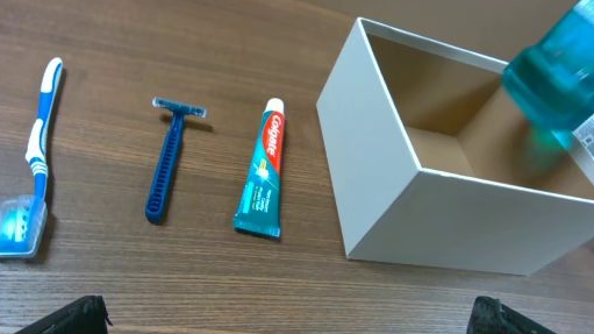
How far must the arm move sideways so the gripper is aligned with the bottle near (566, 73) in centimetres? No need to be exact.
Right 21 cm.
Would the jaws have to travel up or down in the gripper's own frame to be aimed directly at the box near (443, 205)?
Down.
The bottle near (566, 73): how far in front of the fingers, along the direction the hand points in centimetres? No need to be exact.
22 cm.
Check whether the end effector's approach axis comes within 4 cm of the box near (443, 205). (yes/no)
No.
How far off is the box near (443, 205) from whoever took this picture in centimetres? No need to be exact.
24 cm.
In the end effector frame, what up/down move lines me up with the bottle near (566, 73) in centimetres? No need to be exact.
Up 2 cm.
